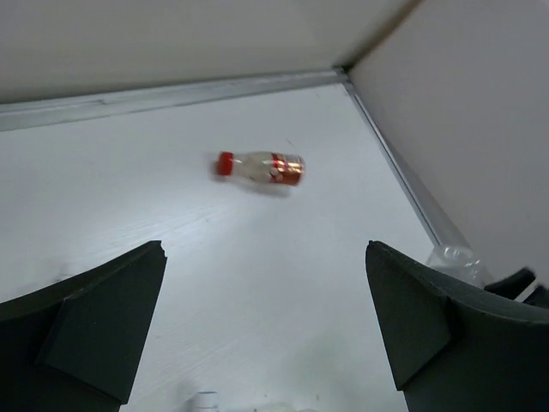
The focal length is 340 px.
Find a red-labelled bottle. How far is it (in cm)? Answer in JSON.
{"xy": [260, 166], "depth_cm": 57.2}
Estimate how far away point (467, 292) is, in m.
0.086
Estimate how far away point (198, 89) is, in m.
0.621
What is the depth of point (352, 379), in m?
0.561
